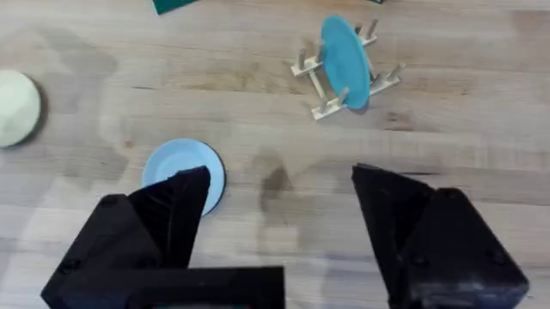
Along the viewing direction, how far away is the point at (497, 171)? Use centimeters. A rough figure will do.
About 42 cm from the camera.
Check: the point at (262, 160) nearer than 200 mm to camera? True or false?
False.
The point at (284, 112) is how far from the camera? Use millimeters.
Around 446 mm.
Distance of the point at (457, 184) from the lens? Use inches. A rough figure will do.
Approximately 17 in.
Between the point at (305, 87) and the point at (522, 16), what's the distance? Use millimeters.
It comes to 323 mm.
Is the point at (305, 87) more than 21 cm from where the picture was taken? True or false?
True.
